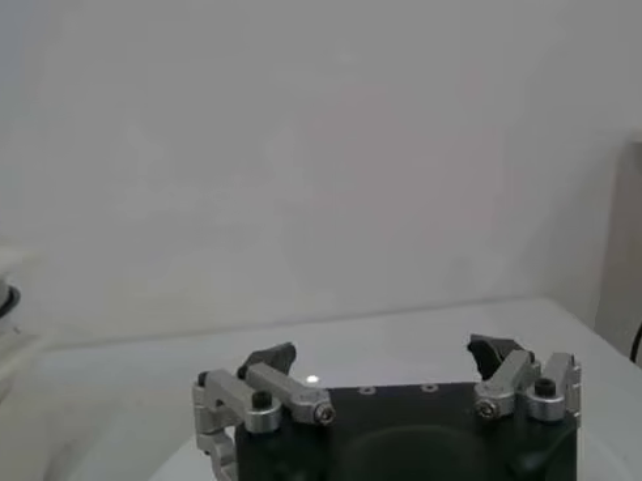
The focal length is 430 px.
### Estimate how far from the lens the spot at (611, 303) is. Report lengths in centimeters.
I'd say 57.6 cm.

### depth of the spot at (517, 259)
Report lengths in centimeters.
Looks like 57.6 cm.

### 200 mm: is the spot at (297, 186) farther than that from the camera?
Yes.

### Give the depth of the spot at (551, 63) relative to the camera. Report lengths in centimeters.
The depth is 51.0 cm.

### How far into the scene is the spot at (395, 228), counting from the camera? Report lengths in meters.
It's roughly 0.572 m from the lens.

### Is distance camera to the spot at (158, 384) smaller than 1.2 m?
Yes.

